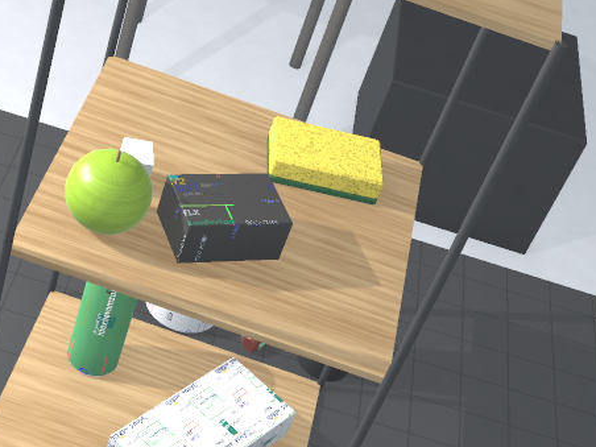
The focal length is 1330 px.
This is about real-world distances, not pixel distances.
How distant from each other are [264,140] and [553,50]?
1.370 ft

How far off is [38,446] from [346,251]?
0.37 meters

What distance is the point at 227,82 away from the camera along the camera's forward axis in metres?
2.95

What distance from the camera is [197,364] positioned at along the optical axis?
4.597 ft

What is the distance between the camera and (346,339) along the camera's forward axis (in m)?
1.03

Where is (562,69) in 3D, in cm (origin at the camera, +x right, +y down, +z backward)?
(54.5, -31.8, -279.4)

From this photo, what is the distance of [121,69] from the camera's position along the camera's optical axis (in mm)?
1213

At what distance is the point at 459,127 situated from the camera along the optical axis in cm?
262.0

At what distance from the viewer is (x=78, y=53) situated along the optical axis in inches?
112.97

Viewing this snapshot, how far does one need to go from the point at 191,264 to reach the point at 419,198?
5.665 ft

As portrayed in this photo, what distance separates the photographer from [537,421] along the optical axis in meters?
1.50

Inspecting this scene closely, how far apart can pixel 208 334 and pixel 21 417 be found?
0.822 feet

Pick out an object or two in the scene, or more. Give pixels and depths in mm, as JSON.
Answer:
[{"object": "box", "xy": [198, 437], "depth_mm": 1280}, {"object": "sponge", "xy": [325, 161], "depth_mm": 1155}, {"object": "can", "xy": [100, 330], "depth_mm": 1297}]

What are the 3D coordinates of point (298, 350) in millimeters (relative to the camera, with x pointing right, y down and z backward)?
(0, 96, -1012)

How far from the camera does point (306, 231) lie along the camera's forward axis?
111.8cm
